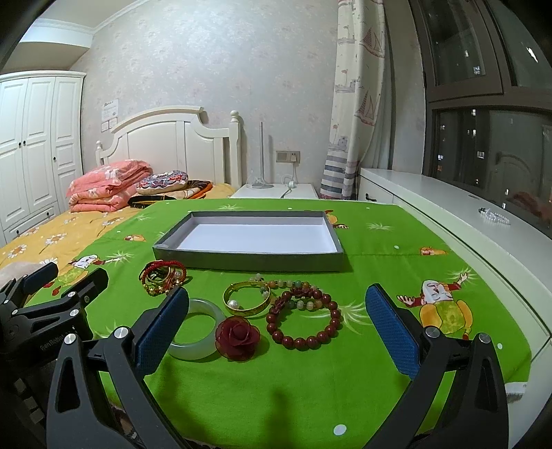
The green cloth at (310, 379) — depth? Roughly is fine.
That's 15 centimetres.
I'd like to know the distance between the shallow grey box at (248, 258) and the green cloth at (310, 379). Roughly is fine.
About 18 centimetres.
What distance separates the shallow grey box at (248, 258) from the camera? Roughly is fine.
Depth: 29 centimetres.
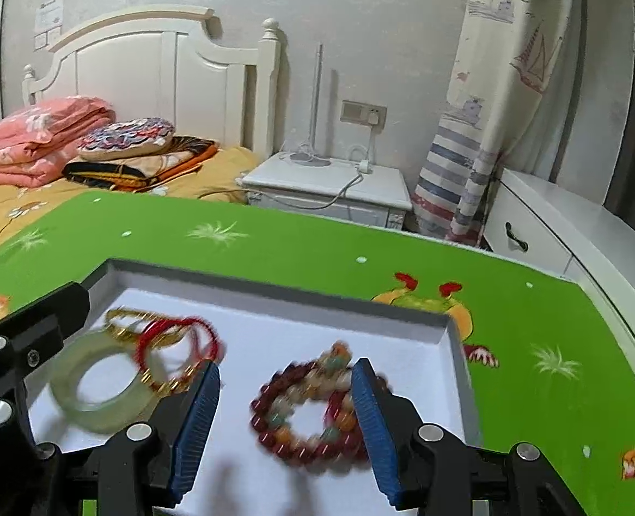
Pixel (550, 428) — depth? Roughly is fine.
That's 19 centimetres.
I'd like to know the distance between pixel (170, 407) and the white floor at (455, 358). Roughly is fine.
About 20 centimetres.
What distance separates the white floor at (455, 358) from the camera? Roughly is fine.
Depth: 22 centimetres.
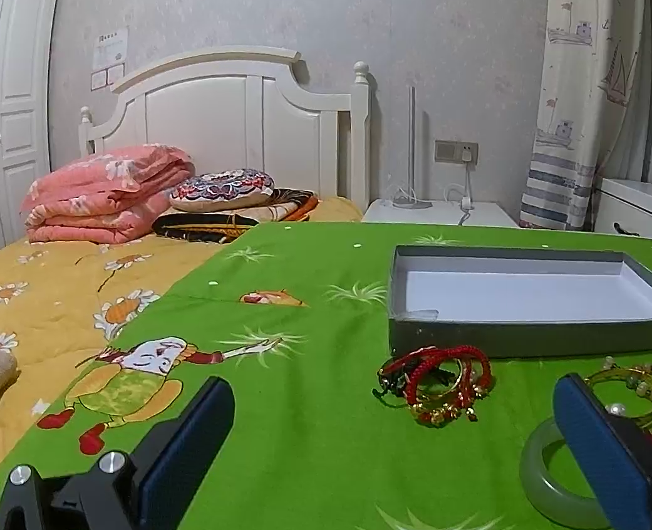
The shallow grey box at (540, 337) — depth? Roughly is fine.
That's 25 centimetres.
I'd like to know the distance between the shallow grey box at (540, 337) and pixel (590, 76). Roughly is fine.
About 98 centimetres.
What distance separates pixel (359, 487) from the camera? Roughly is fine.
Depth: 18 centimetres.
